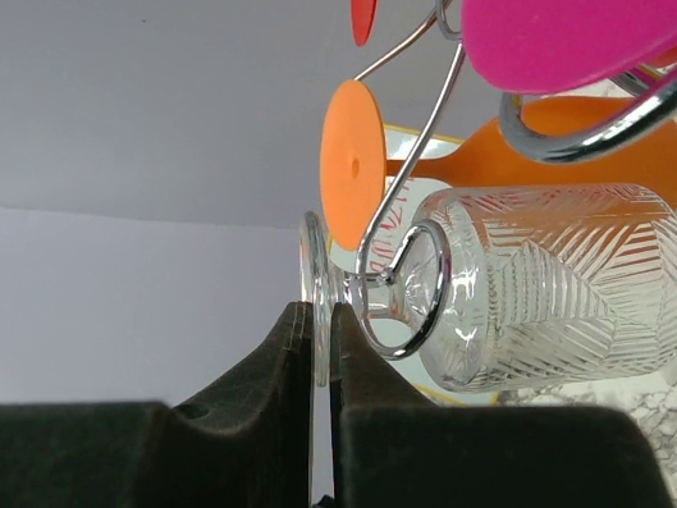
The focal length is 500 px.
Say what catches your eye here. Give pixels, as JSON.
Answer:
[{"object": "clear cut-pattern wine glass", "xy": [557, 283]}]

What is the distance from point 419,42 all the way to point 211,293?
638 millimetres

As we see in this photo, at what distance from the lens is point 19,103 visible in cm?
62.8

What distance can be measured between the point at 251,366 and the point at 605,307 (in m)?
0.11

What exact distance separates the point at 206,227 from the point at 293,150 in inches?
13.69

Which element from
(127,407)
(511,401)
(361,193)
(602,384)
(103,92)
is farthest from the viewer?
(511,401)

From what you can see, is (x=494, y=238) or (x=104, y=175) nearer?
(x=494, y=238)

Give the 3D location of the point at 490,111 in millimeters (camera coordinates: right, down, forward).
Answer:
(215, -200, 700)

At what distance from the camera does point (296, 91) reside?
64.2 cm

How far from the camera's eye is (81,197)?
89.4 cm

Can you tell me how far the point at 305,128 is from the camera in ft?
2.37

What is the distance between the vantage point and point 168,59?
57.1cm

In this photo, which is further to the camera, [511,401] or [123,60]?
[511,401]

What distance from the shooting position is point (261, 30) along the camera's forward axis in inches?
21.34

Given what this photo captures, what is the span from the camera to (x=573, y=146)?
0.07m

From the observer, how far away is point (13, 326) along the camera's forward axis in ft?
2.92

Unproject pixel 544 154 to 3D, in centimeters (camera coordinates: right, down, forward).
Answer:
(3.2, -1.5, 7.6)

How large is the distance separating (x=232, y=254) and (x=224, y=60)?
1.696 ft
